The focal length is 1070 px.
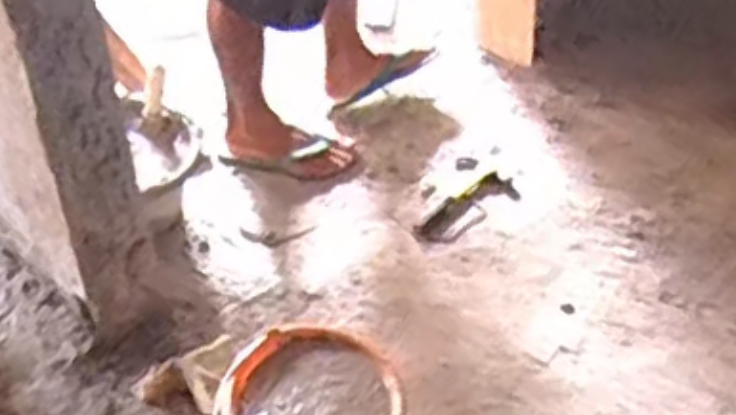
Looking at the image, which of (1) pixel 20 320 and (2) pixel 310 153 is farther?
(2) pixel 310 153

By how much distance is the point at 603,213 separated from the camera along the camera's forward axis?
1.853m

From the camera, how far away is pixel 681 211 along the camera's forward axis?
186.9 centimetres

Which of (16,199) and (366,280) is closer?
(16,199)

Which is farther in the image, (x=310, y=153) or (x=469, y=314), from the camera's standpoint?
(x=310, y=153)

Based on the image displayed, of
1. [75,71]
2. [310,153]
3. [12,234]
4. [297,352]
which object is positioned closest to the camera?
[75,71]

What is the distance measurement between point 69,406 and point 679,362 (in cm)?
91.3

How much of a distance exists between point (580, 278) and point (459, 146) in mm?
342

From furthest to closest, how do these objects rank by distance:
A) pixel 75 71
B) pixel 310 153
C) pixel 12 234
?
pixel 310 153 → pixel 12 234 → pixel 75 71

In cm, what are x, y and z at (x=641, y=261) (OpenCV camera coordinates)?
(45.3, 8.8, 179.1)

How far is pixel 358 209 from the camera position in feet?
5.977

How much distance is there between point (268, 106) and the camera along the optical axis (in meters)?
1.865

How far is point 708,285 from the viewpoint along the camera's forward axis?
5.756 feet

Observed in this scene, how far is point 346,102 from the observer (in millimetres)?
1924

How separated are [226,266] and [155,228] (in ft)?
0.475

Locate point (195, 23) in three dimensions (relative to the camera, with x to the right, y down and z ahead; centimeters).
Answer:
(-30.1, -32.1, 184.8)

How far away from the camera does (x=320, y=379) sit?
4.707ft

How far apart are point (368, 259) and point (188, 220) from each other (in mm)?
317

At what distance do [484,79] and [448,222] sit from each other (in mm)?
342

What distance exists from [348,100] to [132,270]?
1.899ft

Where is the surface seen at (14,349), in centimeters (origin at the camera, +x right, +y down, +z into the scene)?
(-53.5, 21.4, 161.1)

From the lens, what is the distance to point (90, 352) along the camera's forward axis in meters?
1.596

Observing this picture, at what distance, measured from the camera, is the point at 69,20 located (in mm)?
1207
